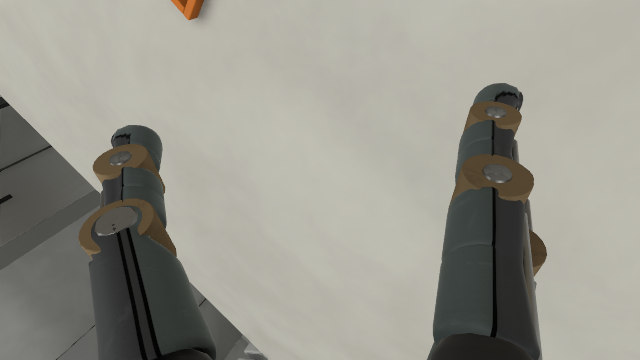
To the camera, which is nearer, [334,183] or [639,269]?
[639,269]

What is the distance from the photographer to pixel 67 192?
2.652 m

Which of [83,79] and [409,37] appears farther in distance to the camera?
[83,79]

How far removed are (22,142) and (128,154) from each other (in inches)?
134.29

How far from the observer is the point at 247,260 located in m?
0.881

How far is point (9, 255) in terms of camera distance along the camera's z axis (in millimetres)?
2573

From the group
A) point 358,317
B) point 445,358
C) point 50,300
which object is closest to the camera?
point 445,358

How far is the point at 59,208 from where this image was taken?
8.481ft

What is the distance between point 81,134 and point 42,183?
2.179m

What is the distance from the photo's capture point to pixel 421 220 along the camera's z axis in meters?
0.478

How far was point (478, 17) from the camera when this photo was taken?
0.300 m

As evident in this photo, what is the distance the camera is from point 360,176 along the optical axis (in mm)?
490

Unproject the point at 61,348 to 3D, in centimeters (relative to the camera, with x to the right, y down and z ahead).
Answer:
(-279.4, 182.1, 356.5)

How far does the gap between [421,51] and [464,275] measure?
33.4 centimetres

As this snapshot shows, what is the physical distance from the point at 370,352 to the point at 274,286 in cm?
29.3

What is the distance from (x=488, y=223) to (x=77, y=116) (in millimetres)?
1122

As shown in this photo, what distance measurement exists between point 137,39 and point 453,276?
0.676 metres

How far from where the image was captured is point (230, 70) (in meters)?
0.503

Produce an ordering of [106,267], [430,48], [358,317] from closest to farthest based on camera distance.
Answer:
[106,267], [430,48], [358,317]

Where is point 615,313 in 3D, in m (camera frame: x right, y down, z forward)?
(0.360, 0.163, 0.402)

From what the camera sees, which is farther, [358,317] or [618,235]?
[358,317]

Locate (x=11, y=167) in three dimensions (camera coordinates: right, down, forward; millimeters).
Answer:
(-2349, -95, 2512)

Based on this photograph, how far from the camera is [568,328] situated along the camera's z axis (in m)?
0.452
